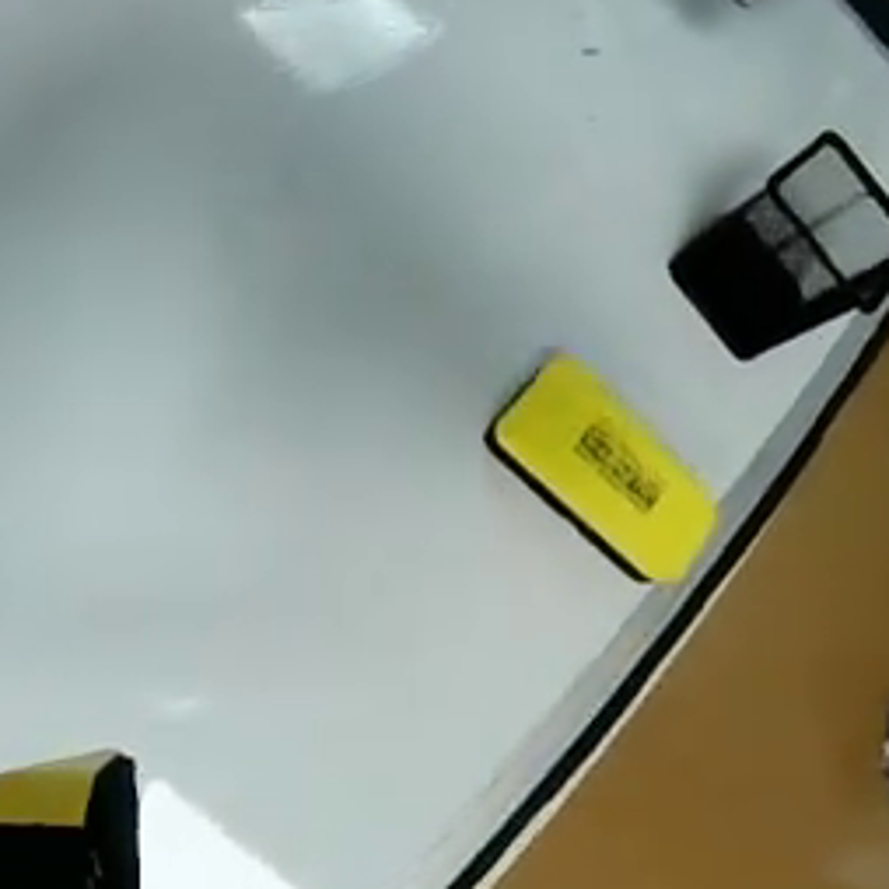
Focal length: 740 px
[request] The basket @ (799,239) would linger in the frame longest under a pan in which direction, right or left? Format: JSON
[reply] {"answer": "right"}
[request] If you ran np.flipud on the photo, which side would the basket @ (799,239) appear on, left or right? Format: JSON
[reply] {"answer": "right"}
